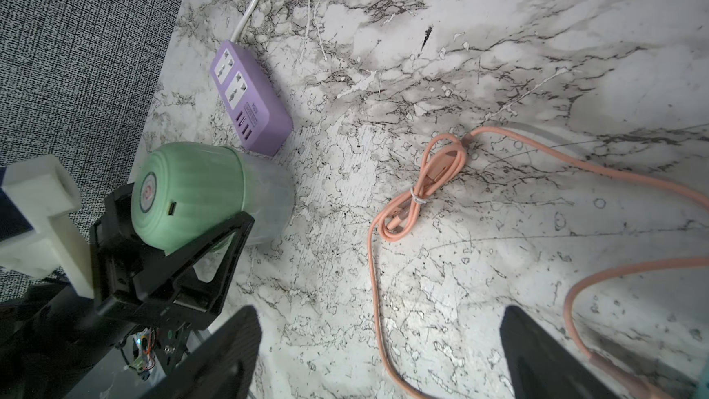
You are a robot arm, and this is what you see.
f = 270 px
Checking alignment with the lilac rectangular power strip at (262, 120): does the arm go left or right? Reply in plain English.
To line up with the lilac rectangular power strip at (262, 120), the gripper must shift left.
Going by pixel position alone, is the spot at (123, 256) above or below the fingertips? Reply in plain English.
In the 2D image, the spot at (123, 256) is above the fingertips.
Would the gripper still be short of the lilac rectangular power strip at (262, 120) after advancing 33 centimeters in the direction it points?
No.
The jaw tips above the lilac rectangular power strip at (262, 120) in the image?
No.
